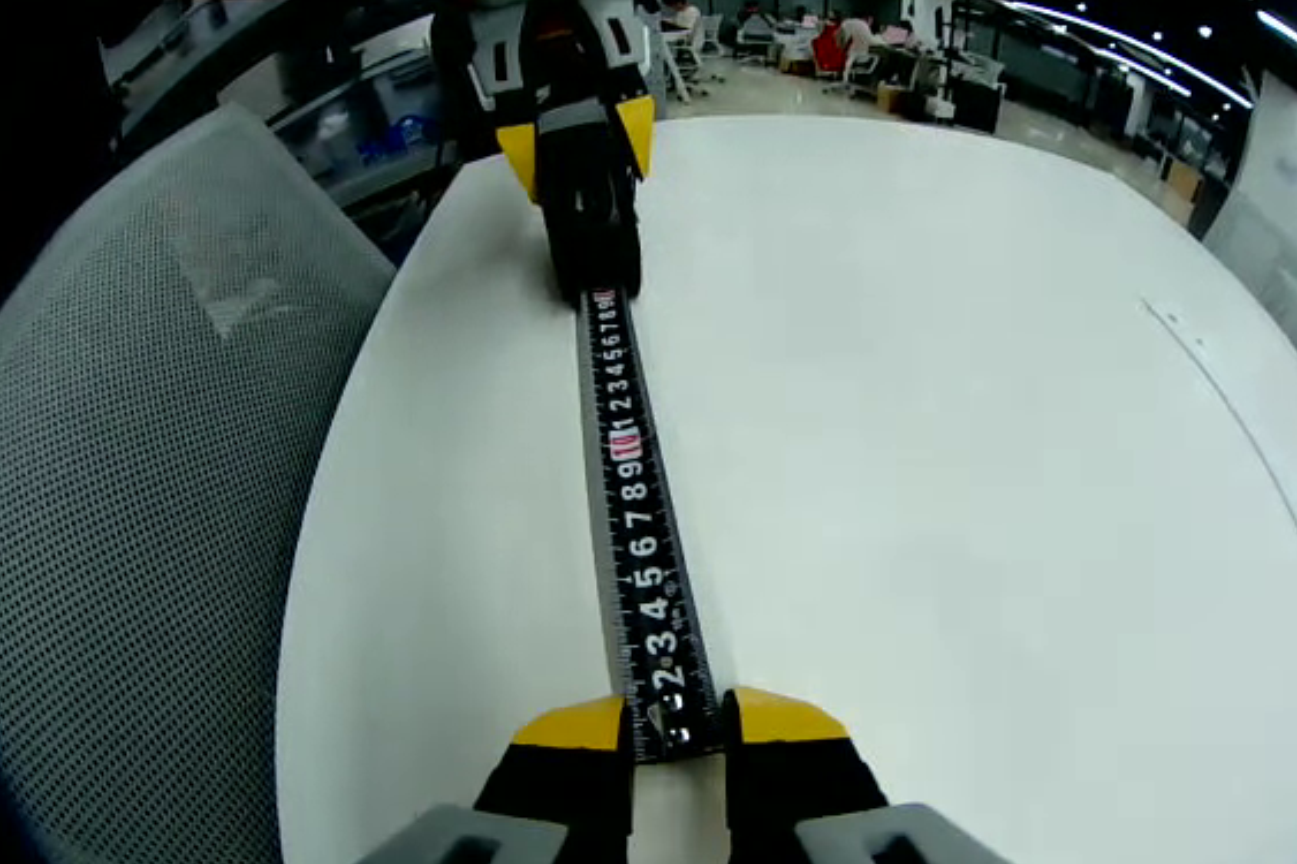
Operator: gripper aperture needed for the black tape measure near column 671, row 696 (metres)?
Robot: 0.025 m
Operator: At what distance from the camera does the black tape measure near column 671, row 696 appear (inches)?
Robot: 4.4 in
